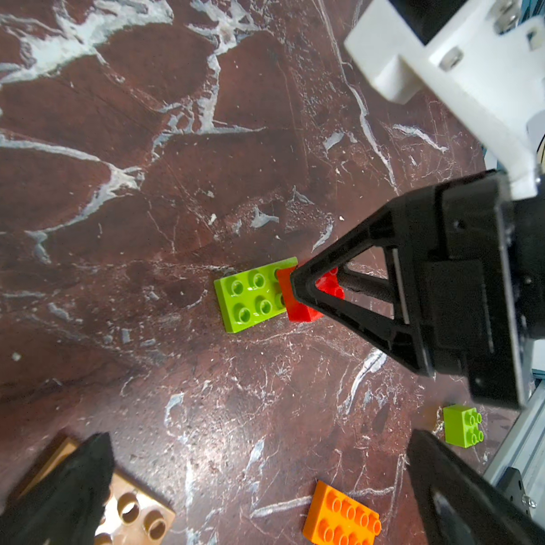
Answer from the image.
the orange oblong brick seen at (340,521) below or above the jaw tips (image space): below
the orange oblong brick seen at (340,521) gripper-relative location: right: 56mm; down: 151mm; forward: 53mm
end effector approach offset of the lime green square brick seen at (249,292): 103mm
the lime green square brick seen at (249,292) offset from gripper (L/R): left: 6mm
